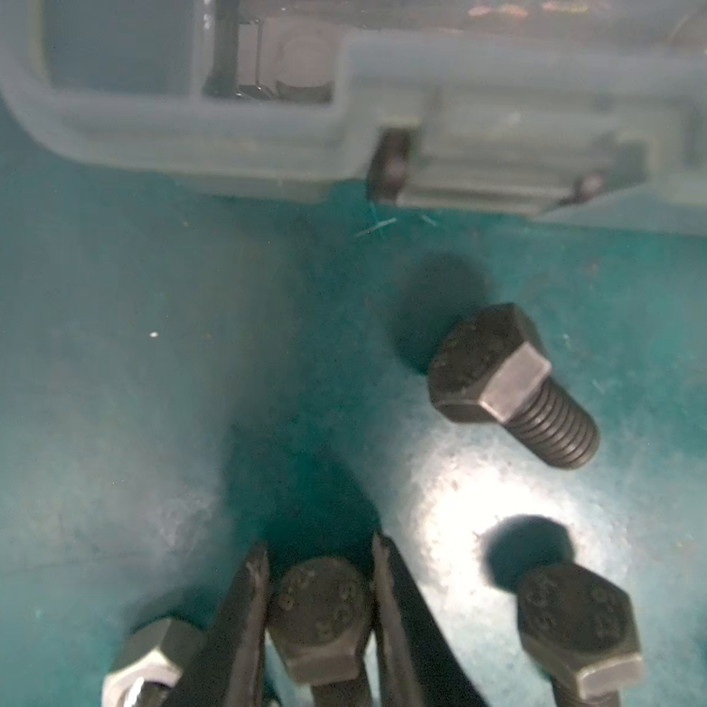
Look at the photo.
To correct an aim that landed on the silver nut at (151, 661) when the black bolt at (321, 611) was the target, which way in the image should it move, left or right?
Answer: right
If you walked around to the far side and faced the camera, would the black bolt at (321, 611) be on your left or right relative to the silver nut at (151, 661)?
Answer: left
